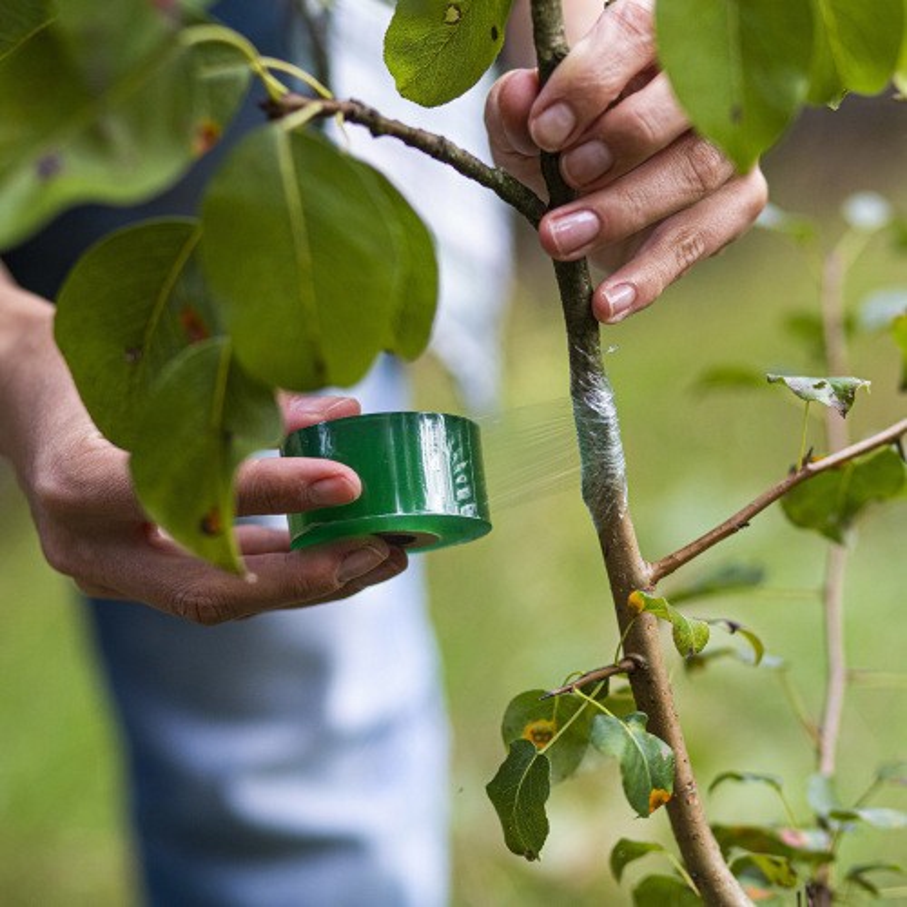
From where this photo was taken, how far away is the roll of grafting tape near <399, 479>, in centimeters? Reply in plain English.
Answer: As far as I can tell, the roll of grafting tape near <399, 479> is 67.8cm from the camera.
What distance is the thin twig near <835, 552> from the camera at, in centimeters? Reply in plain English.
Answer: The thin twig near <835, 552> has a depth from the camera of 87.3cm.
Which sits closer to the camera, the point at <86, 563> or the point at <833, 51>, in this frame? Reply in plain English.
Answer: Of the two, the point at <86, 563> and the point at <833, 51>, the one nearest the camera is the point at <833, 51>.
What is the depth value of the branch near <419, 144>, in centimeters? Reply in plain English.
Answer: The branch near <419, 144> appears at a camera distance of 60.7cm.
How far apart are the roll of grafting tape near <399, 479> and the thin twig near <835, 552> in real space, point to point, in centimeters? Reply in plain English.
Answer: distance from the roll of grafting tape near <399, 479> to the thin twig near <835, 552> is roughly 26.4cm
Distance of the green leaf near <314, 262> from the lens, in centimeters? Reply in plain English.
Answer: The distance from the camera to the green leaf near <314, 262> is 53.7cm.
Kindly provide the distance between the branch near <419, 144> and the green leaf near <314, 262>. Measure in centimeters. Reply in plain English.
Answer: The Euclidean distance from the branch near <419, 144> to the green leaf near <314, 262> measures 8.4cm.
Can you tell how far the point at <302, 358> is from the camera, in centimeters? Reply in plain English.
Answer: Along the camera's viewing axis, the point at <302, 358> is 53.8cm out.
